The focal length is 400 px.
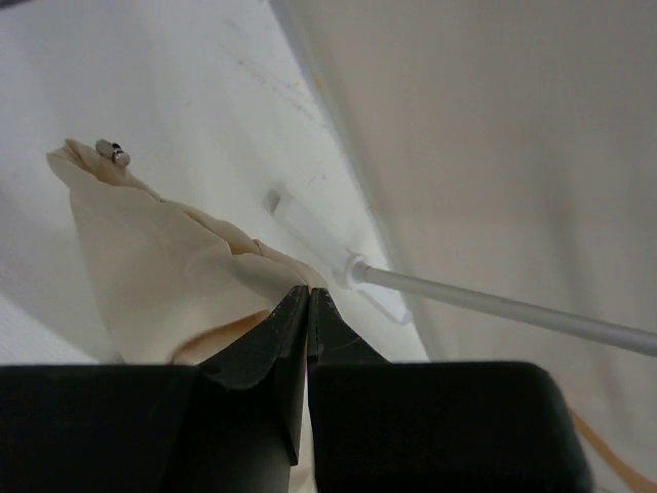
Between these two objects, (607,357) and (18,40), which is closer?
(18,40)

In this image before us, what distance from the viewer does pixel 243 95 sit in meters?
0.501

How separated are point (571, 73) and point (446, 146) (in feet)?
0.528

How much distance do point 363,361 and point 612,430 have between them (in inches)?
33.36

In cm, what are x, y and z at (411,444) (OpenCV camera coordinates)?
(0.6, 1.4, 3.0)

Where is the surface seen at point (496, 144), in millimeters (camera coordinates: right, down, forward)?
(200, -131, 483)

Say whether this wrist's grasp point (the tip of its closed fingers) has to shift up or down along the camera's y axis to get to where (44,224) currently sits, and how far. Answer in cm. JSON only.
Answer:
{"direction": "up", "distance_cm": 4.1}

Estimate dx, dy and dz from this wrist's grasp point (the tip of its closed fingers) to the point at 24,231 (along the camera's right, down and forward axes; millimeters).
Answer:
(-256, -34, 189)

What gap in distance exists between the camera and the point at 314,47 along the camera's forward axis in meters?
0.534

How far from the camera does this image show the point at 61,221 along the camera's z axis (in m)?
0.359

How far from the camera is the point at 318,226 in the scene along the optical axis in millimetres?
604

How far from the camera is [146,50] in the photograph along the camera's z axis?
0.410 m

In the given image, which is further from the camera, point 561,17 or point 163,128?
point 163,128

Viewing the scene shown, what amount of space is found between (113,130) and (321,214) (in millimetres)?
307

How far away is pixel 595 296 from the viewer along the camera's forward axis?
1.789 ft

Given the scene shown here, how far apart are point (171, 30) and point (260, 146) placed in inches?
6.28

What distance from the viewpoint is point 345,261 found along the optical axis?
2.084 ft

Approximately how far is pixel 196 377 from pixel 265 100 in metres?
0.542

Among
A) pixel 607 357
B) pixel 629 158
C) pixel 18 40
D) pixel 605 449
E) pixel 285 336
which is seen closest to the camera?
pixel 285 336

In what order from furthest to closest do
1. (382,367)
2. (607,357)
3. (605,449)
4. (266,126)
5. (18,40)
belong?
1. (605,449)
2. (607,357)
3. (266,126)
4. (18,40)
5. (382,367)

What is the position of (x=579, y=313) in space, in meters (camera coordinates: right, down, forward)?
(0.361, 0.089, 0.579)

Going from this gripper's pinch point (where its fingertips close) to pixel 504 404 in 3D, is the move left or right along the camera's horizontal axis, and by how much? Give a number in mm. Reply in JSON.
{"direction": "right", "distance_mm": 20}

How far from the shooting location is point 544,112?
43.0 cm

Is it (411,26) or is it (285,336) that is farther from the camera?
(411,26)

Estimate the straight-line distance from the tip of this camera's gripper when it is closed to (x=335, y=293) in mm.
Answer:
490

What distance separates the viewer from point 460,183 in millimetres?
547

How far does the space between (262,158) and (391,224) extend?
9.97 inches
